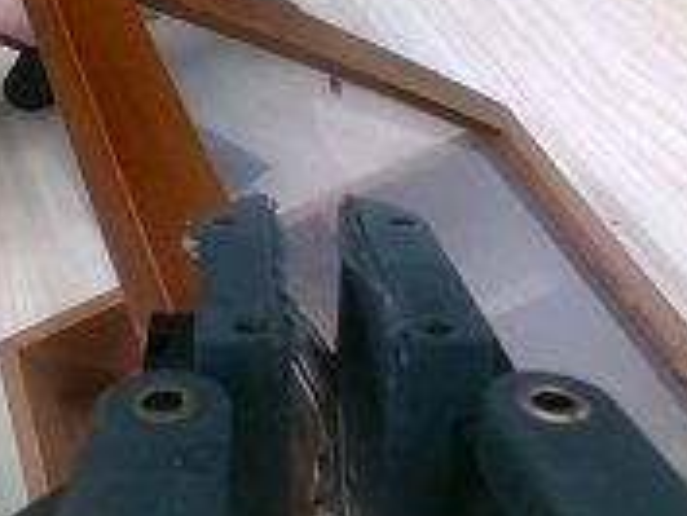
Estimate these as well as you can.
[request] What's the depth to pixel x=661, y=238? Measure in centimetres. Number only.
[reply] 34.3
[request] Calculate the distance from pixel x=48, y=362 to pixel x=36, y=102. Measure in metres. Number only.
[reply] 0.177
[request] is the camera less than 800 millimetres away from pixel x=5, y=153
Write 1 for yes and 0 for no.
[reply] 1
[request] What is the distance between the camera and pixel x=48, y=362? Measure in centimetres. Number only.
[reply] 29.0
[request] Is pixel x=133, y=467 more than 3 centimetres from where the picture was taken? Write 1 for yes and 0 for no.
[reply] 1
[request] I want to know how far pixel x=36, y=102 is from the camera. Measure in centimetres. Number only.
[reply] 41.2
